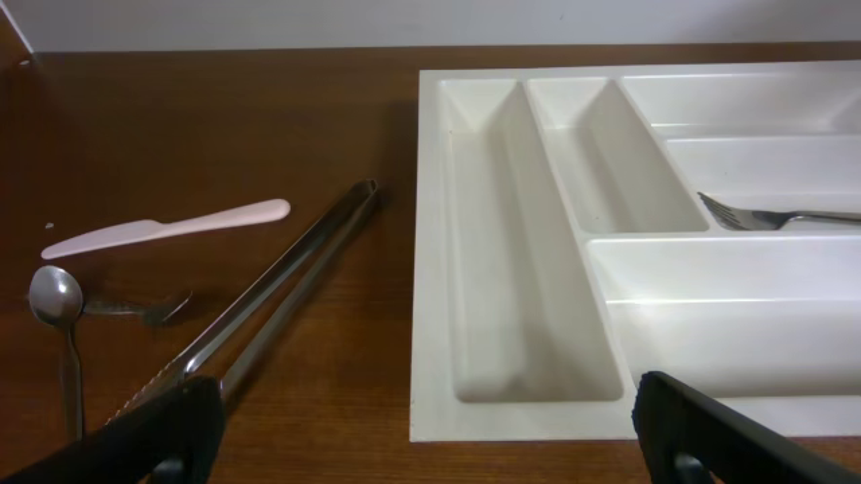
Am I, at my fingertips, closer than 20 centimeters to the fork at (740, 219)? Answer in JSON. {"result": false}
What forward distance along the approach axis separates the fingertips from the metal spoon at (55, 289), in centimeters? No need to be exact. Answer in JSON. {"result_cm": 16}
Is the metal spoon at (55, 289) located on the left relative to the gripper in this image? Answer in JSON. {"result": true}
